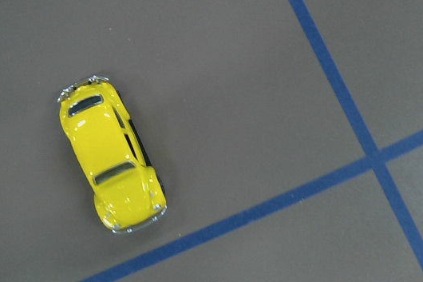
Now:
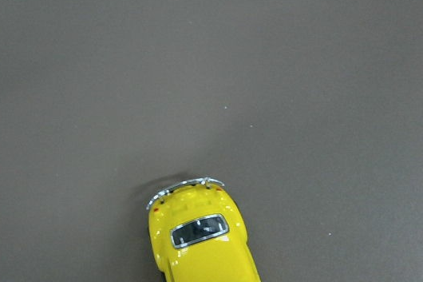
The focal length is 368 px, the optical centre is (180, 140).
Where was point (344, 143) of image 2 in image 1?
[182, 27]
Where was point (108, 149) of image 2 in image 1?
[21, 59]
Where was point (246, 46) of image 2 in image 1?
out of view
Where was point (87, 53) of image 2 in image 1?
out of view
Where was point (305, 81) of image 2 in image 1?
out of view
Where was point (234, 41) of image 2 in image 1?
out of view
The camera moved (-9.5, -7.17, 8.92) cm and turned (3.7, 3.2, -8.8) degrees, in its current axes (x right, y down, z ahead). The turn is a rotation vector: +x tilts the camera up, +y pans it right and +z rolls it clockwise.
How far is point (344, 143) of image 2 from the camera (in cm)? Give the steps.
Match in image 1: (182, 27)
Lens distortion: small
Corrected for the turn = (182, 27) rotated by (-3.7, -3.2, 8.8) degrees = (177, 52)
Parallax in x = 177 − 344 = -167 px
Pixels from centre = 177 − 180 = -3 px
Depth = (focal length × move right − pixels from centre × move ahead) / parallax = (368 × (-9.5) − (-3) × 8.92) / (-167) = (-3496 − (-26.76)) / (-167) = -3469.24 / (-167) = 20.8 cm
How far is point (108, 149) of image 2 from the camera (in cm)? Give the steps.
Match in image 1: (21, 59)
Lens distortion: small
Corrected for the turn = (21, 59) rotated by (-3.7, -3.2, 8.8) degrees = (11, 57)
Parallax in x = 11 − 108 = -97 px
Pixels from centre = 11 − 180 = -169 px
Depth = (focal length × move right − pixels from centre × move ahead) / parallax = (368 × (-9.5) − (-169) × 8.92) / (-97) = (-3496 − (-1507.48)) / (-97) = -1988.52 / (-97) = 20.5 cm
